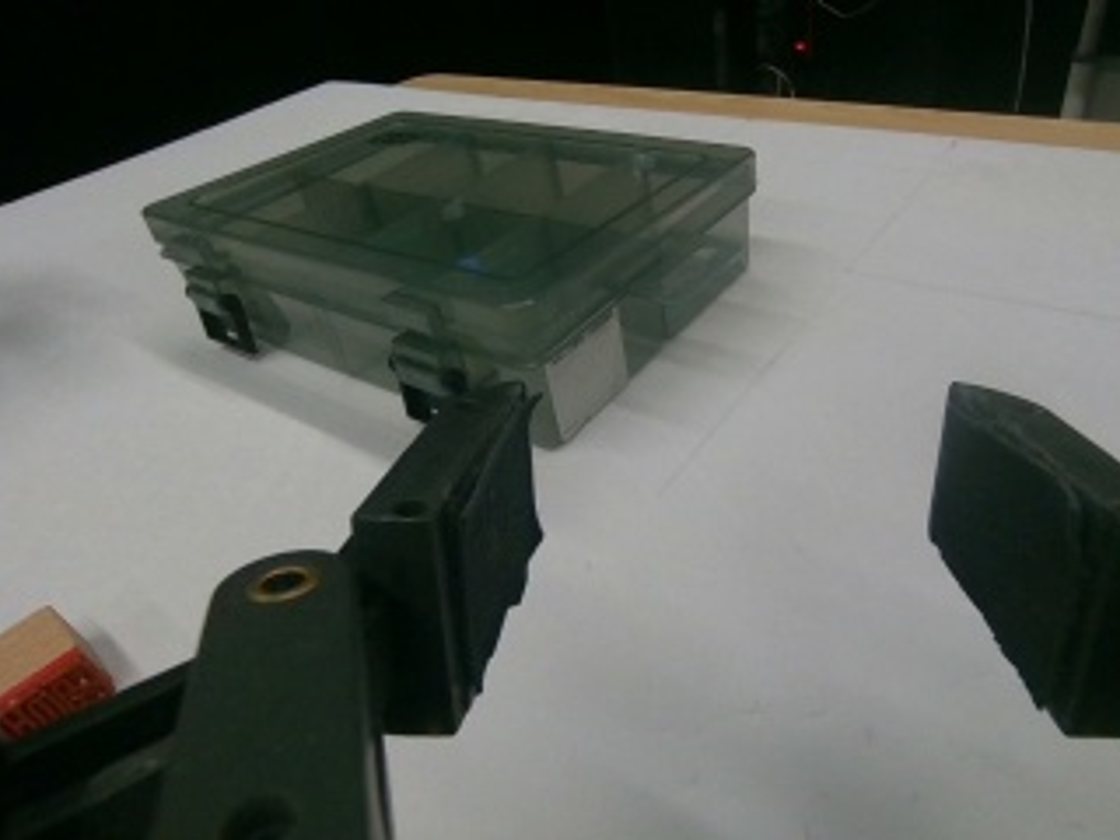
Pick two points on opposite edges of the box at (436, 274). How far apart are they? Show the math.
Actual size ~ 20.6 cm
Endpoints: (162, 246), (708, 303)
Apparent size = sqrt((708 - 162)**2 + (303 - 246)**2) = 549 px
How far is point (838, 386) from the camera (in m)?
0.240
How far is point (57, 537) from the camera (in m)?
0.221
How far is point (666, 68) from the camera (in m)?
1.486
